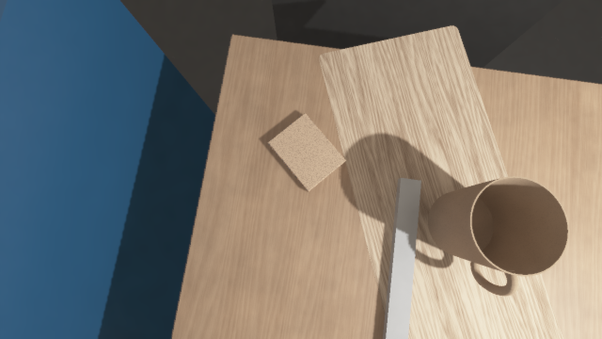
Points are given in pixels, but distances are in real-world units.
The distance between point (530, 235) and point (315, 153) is 0.264 m.
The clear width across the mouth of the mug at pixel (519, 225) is 0.093 m.
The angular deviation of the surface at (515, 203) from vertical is 2°.
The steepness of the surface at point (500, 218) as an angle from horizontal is 87°.
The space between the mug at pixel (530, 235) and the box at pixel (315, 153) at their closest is 0.130 m.
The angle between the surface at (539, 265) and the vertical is 1°.
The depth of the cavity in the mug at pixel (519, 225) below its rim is 0.110 m.
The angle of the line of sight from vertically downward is 9°.
